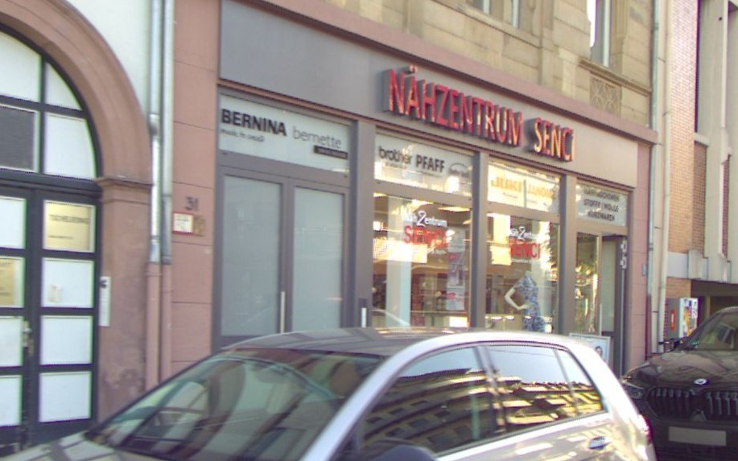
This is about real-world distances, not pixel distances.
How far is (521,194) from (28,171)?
7600 mm

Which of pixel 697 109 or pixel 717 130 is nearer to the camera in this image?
pixel 697 109

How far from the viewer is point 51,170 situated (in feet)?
22.0

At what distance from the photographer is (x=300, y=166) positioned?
346 inches

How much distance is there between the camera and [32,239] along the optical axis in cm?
657

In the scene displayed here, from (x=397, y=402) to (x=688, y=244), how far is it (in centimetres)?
1297

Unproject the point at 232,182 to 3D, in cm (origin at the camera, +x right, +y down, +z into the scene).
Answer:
(-140, -47, 808)

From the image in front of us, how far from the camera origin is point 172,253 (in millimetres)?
7352

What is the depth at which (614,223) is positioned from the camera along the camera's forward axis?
562 inches

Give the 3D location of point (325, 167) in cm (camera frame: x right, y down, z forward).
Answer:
(-52, -67, 913)

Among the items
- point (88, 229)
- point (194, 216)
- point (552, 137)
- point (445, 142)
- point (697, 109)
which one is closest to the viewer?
point (88, 229)

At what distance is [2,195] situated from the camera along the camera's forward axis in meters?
6.47

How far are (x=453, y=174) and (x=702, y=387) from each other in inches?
186

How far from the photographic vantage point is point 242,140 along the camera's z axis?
8.48 m

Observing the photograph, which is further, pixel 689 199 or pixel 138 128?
pixel 689 199

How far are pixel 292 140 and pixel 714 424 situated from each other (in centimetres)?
498

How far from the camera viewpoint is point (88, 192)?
7046mm

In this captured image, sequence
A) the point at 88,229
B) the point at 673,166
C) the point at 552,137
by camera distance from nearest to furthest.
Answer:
the point at 88,229 → the point at 552,137 → the point at 673,166

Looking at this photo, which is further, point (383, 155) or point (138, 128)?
point (383, 155)

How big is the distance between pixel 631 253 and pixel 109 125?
11.3 m

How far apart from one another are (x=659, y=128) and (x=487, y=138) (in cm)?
523

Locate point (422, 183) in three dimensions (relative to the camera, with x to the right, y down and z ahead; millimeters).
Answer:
(648, -566, 10385)

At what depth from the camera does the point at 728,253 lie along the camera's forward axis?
692 inches
